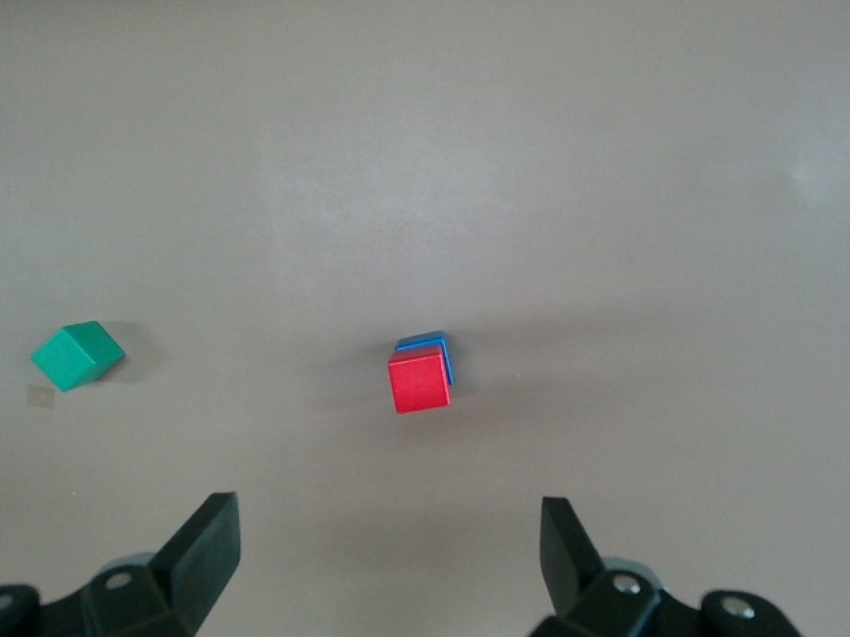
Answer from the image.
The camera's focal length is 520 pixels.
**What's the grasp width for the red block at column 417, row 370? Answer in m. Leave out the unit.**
0.049

